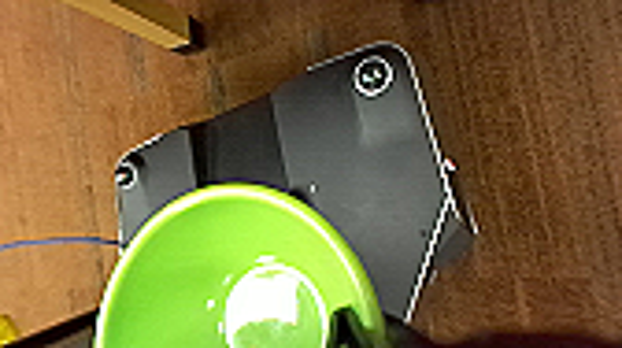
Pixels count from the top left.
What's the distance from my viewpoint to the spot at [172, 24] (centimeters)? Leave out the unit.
80.4
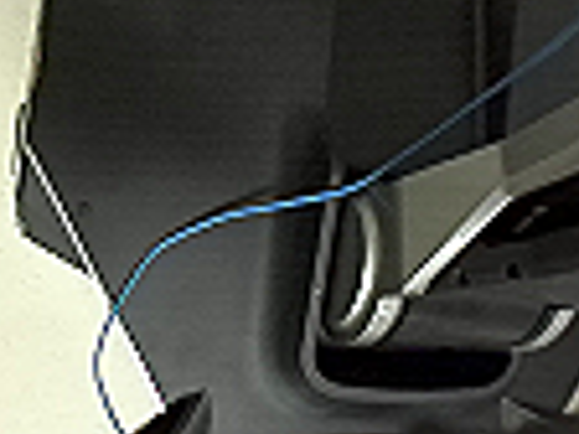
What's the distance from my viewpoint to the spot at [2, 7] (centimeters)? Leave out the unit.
57.5
